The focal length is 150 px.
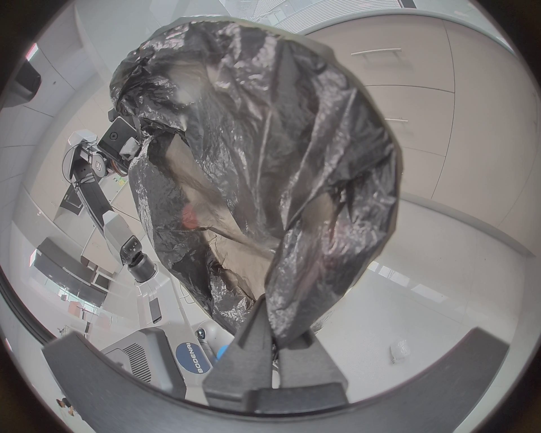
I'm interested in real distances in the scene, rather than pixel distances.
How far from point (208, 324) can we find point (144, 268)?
0.918 feet

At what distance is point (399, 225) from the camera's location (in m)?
0.54

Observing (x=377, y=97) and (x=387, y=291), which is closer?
(x=377, y=97)

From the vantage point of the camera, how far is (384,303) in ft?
1.34

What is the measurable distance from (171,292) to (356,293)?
2.148ft

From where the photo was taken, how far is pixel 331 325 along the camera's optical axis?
0.45m

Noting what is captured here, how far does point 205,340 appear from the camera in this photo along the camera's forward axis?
0.35m

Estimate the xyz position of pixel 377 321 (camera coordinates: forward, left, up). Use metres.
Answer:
(0.383, -0.388, -0.383)

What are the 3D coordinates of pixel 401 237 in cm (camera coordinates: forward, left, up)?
(51.0, -57.8, -9.6)

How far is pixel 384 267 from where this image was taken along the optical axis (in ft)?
1.59

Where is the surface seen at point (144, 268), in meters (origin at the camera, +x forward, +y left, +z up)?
(0.359, 0.401, -0.165)

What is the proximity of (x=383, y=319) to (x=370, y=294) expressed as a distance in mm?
111

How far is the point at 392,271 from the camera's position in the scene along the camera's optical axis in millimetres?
459

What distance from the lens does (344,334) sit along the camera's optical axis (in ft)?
1.34

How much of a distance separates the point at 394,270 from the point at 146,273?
903 millimetres

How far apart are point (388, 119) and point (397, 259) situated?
53.6 centimetres

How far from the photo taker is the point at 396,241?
1.684 feet

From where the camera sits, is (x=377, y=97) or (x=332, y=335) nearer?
(x=377, y=97)

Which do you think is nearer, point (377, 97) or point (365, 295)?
point (377, 97)

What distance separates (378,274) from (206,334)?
673 millimetres

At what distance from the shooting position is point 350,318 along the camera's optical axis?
0.44 m
